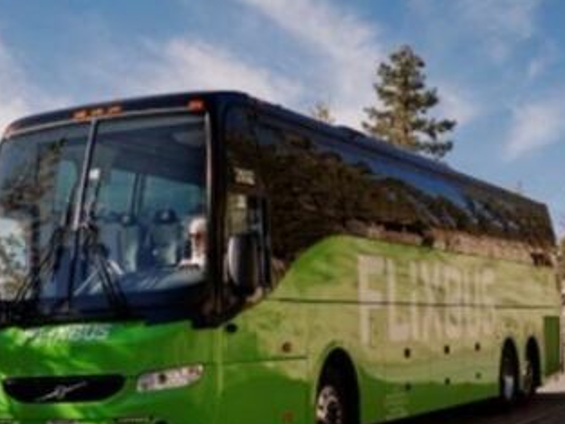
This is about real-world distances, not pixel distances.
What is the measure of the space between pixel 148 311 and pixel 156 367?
18.9 inches

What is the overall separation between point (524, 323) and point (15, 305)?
11.1m

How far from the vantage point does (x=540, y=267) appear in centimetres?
1890

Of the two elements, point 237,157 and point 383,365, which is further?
point 383,365

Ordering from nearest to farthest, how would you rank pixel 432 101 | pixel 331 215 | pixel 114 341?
pixel 114 341 < pixel 331 215 < pixel 432 101

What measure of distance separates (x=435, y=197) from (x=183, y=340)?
659cm

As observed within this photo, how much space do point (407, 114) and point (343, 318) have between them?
45347 millimetres

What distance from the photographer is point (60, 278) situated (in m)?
8.62

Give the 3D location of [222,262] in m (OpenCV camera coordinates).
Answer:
(-0.51, 0.43, 8.43)

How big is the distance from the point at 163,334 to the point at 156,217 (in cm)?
110

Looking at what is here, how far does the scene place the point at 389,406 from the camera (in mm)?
11476

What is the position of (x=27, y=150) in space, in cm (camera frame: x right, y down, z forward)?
(-242, -58, 934)

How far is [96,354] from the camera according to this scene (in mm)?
8203

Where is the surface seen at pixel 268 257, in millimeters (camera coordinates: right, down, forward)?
(-139, 423, 9201)

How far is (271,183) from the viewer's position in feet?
31.2

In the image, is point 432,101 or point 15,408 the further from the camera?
point 432,101

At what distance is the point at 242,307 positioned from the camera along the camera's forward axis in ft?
28.1

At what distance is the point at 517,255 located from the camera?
57.0 ft

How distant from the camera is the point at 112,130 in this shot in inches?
358

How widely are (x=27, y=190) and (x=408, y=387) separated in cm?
543

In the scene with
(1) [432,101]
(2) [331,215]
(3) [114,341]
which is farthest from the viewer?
(1) [432,101]

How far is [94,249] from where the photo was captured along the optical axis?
860cm

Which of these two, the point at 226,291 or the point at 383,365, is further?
the point at 383,365
